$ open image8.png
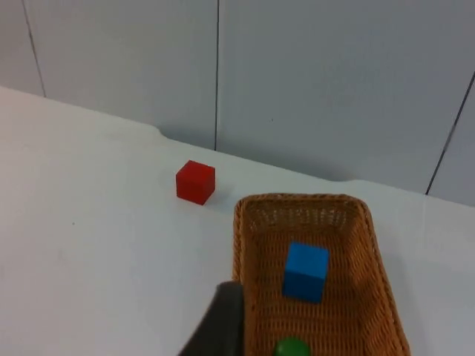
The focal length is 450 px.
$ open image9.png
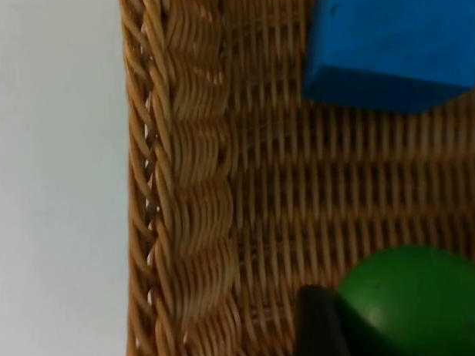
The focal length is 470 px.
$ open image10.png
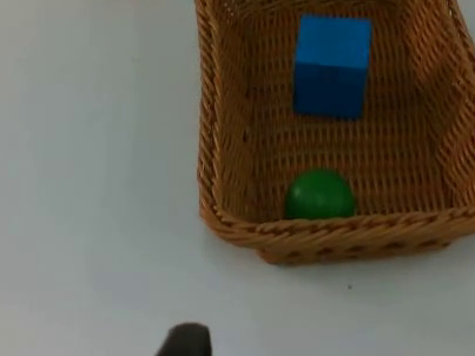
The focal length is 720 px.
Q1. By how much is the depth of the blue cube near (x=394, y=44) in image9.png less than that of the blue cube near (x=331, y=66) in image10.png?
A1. 33.6 centimetres

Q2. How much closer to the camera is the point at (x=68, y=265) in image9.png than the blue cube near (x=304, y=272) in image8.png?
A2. 34.2 centimetres

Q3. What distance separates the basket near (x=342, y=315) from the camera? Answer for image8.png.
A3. 57.1 centimetres

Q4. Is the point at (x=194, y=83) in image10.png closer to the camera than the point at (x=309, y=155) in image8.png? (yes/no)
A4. yes

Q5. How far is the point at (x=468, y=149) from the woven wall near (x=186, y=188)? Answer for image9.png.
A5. 12.2 centimetres

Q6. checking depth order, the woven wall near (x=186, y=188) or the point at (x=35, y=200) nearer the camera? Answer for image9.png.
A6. the woven wall near (x=186, y=188)

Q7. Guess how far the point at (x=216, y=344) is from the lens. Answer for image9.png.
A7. 17.6 centimetres

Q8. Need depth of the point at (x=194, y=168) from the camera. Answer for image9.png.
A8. 17.2 centimetres

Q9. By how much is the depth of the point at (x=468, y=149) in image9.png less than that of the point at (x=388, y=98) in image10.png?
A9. 33.7 centimetres

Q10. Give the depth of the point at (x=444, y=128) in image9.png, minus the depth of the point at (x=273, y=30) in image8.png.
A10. -49.8 centimetres

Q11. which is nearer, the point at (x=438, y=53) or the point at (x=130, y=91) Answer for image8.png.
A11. the point at (x=438, y=53)

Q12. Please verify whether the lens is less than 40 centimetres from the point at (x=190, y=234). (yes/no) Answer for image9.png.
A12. yes

